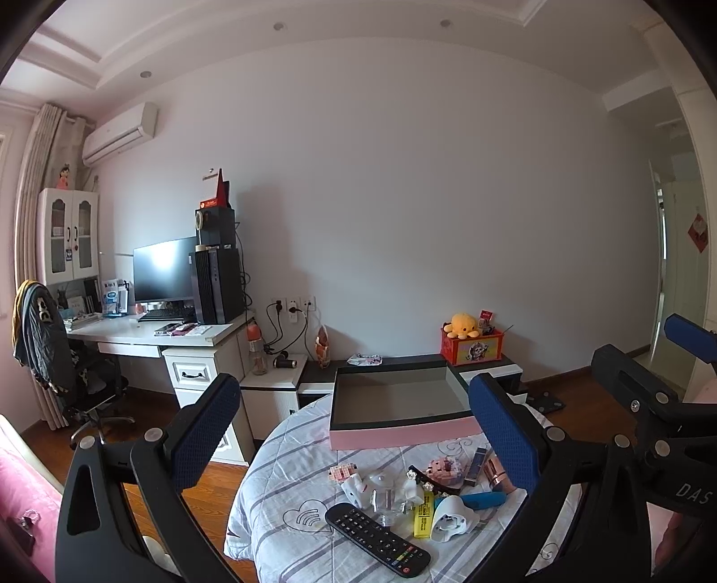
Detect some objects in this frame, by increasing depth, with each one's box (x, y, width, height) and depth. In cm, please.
blue cylindrical object: [460, 492, 47, 18], 26.1 cm
clear glass bottle: [367, 473, 33, 55], 27.9 cm
pink open box: [329, 361, 152, 89], 55.8 cm
black computer tower: [190, 248, 56, 76], 120.4 cm
computer monitor: [133, 236, 63, 66], 136.9 cm
orange plush toy: [443, 313, 38, 27], 137.4 cm
red toy box: [441, 328, 63, 38], 137.4 cm

